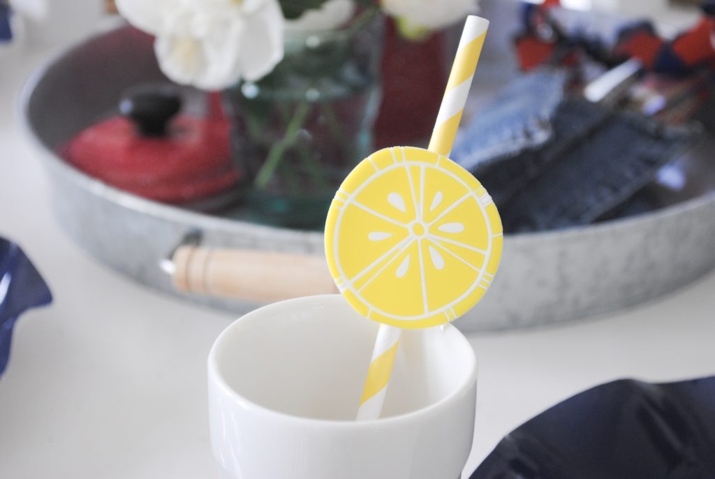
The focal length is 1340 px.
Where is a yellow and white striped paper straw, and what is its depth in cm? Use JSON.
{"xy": [437, 146], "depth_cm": 43.3}
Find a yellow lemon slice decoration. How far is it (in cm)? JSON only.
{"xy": [413, 238], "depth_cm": 43.6}
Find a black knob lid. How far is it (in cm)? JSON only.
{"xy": [151, 108], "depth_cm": 76.6}
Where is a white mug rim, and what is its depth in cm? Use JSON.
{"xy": [329, 422], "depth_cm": 41.4}
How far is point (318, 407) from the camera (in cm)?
47.9
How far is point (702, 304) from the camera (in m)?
0.658
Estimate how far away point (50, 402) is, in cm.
57.8
